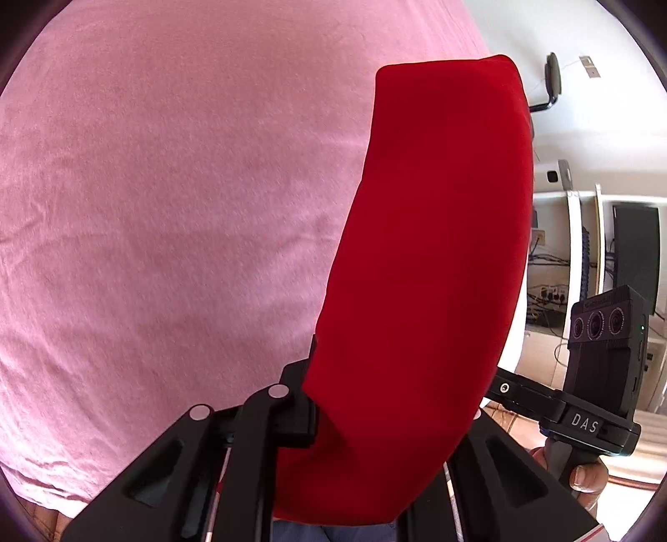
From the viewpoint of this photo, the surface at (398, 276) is 2.6 in away.
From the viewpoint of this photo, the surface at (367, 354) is 2.7 in away.
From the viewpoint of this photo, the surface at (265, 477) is 1.7 in away.
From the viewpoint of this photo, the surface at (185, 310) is 7.7 in away.
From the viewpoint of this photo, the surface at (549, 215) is 41.6 in away.
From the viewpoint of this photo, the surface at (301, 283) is 9.7 in away.
